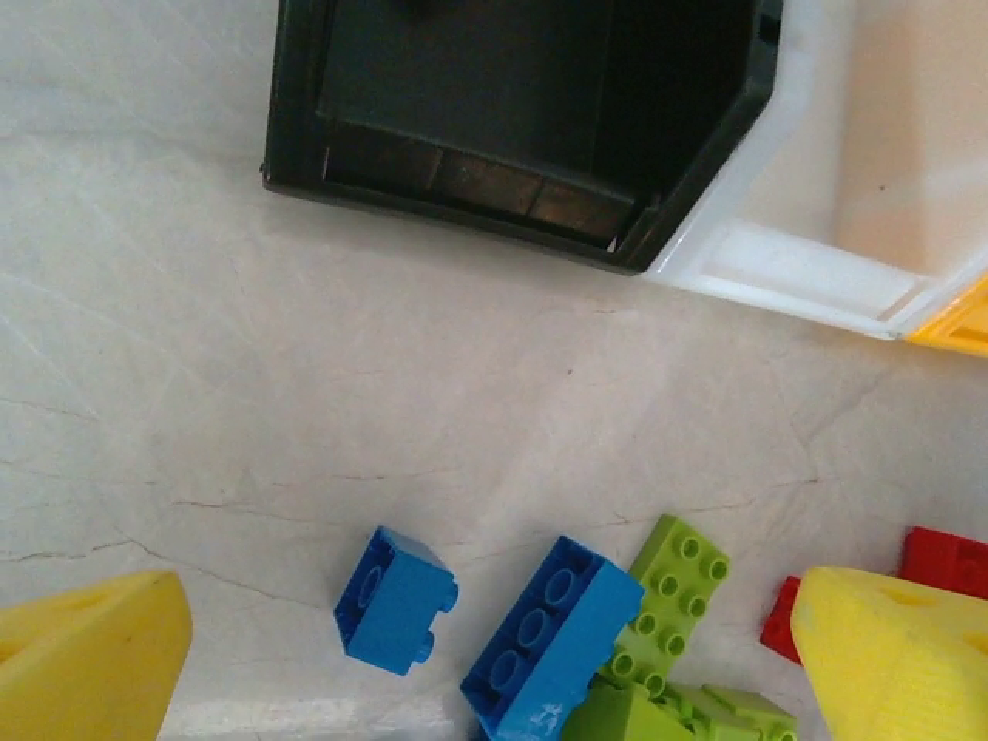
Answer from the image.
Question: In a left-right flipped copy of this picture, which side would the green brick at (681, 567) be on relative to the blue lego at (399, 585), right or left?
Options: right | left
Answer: left

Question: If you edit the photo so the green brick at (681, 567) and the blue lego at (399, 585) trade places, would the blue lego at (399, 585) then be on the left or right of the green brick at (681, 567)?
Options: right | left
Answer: right

